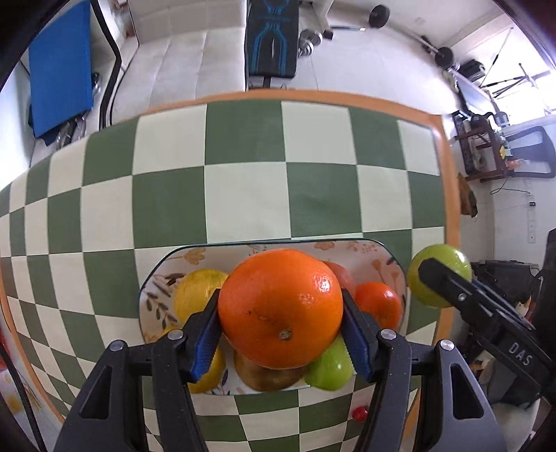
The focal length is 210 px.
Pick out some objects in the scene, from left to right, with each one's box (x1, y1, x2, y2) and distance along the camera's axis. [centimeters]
floral serving plate: [139, 239, 406, 395], 19.9 cm
yellow fruit: [174, 269, 228, 324], 13.5 cm
yellow fruit: [188, 347, 226, 394], 13.5 cm
brown fruit: [234, 351, 306, 392], 13.7 cm

